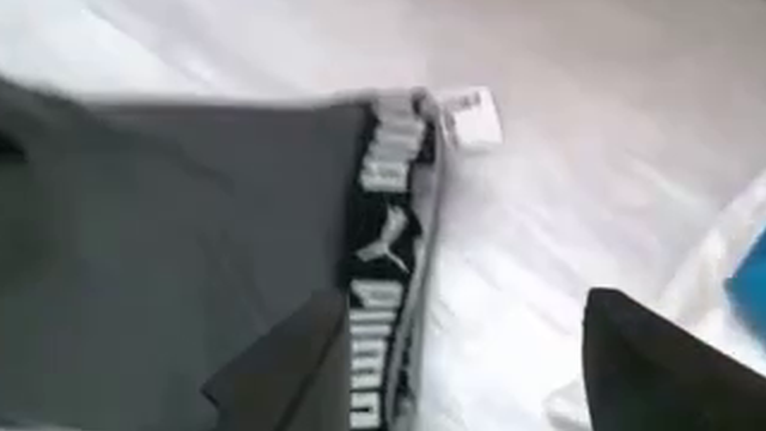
- In a straight line, how far is the grey cloth seen at (118,252) from the fingertips?
A. 36.9 centimetres B. 161.7 centimetres C. 77.3 centimetres
- A. 36.9 centimetres
